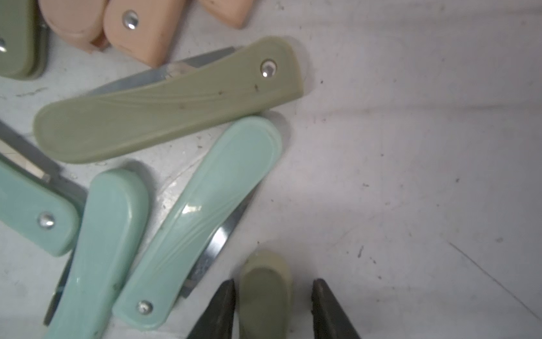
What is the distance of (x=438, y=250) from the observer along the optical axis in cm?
9.0

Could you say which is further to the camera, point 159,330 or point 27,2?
point 159,330

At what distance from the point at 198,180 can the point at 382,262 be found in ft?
0.268

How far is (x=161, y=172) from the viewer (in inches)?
3.53

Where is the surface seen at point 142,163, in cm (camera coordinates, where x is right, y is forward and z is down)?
(-5.3, 9.0, -0.2)

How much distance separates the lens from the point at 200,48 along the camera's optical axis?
0.272ft

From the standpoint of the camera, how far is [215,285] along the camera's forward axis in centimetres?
9.4

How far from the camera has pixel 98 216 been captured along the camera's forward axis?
0.083 meters

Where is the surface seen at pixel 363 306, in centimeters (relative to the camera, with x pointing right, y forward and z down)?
(4.0, 9.4, 5.5)

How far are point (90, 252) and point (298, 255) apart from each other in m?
0.082

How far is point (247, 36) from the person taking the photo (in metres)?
0.082

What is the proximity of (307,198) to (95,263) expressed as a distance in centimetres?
8.7

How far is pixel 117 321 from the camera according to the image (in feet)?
0.323

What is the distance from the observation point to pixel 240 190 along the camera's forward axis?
82mm

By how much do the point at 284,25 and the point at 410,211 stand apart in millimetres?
85

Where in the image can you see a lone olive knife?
[264, 310]
